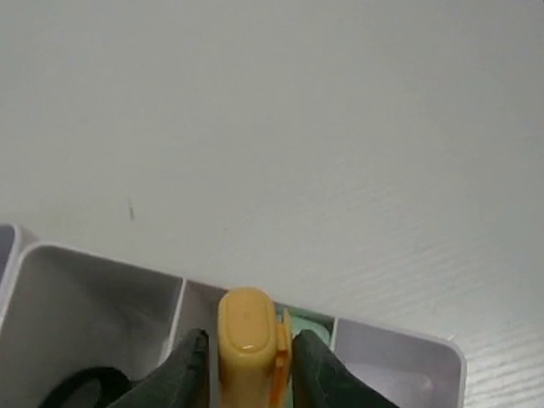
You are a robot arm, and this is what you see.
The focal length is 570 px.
fingertips → the white organizer at pixel x=28, y=312 (cm) ... 8
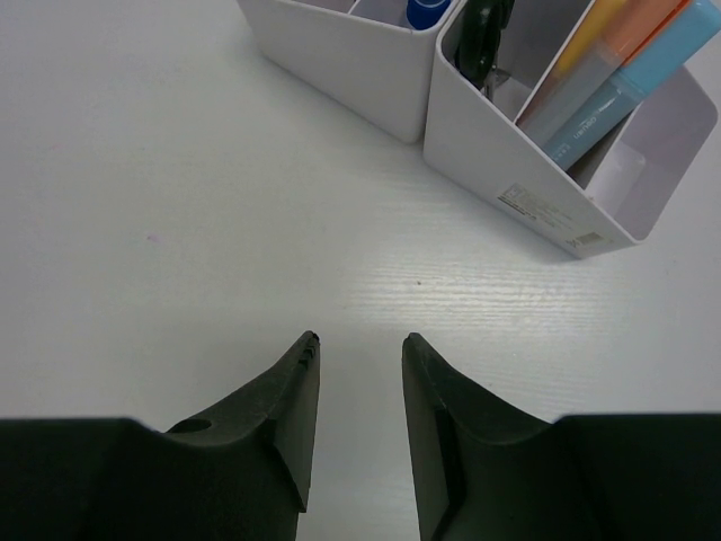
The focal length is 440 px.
fingertips → the blue marker at pixel x=696, y=25 (cm) ... 21
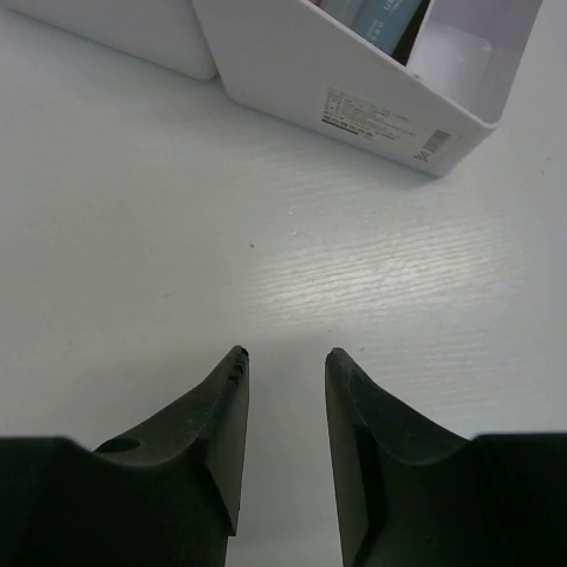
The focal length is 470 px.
fingertips → the organizer at pixel x=291, y=62 (cm) ... 14
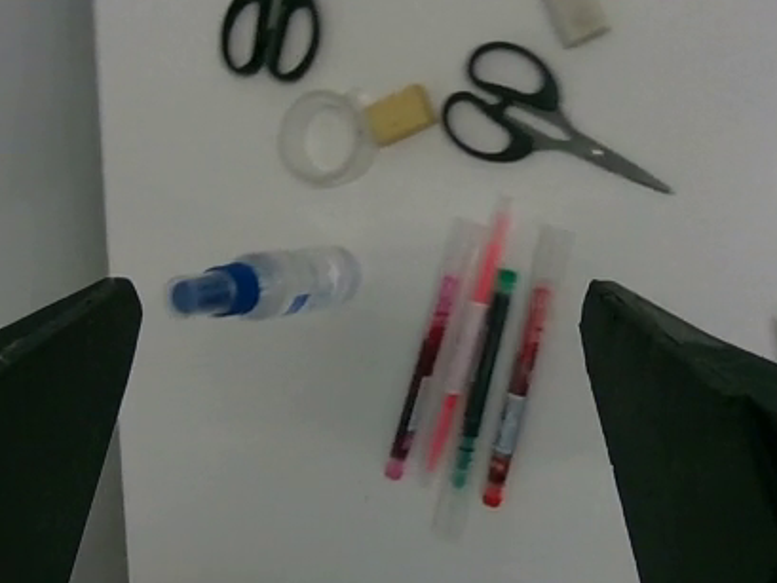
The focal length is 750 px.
fingertips → the scissors at pixel x=542, y=103 (cm) ... 23
